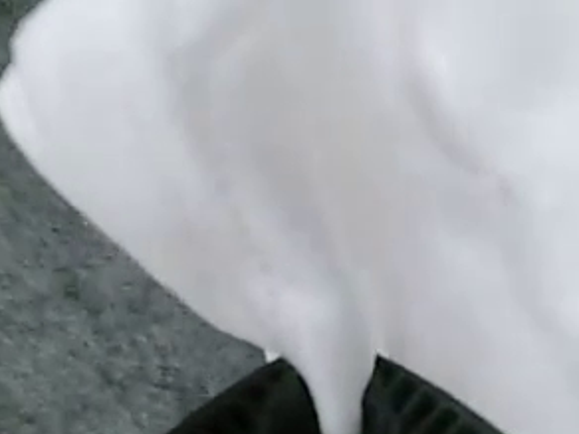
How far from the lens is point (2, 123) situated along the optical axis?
0.169 metres

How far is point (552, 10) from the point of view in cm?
12.4

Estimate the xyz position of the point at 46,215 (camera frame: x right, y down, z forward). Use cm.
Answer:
(-4.5, 0.0, 17.6)

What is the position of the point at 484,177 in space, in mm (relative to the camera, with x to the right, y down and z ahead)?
(30, -6, 136)

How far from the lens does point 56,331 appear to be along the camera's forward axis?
19.1cm

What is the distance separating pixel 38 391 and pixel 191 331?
0.044 metres

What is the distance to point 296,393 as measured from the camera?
0.395 ft

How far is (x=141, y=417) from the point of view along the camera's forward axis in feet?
0.643

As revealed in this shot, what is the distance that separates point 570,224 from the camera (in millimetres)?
136

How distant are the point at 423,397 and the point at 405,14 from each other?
0.054 meters

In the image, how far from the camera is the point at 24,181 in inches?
6.84

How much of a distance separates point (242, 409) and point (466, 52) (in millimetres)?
60

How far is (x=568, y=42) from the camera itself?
0.125 m

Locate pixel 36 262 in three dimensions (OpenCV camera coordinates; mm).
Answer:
(-49, 9, 183)

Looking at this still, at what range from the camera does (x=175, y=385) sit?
0.618 ft

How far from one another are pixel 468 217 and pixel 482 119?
1.6 centimetres

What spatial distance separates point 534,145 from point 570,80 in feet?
0.036
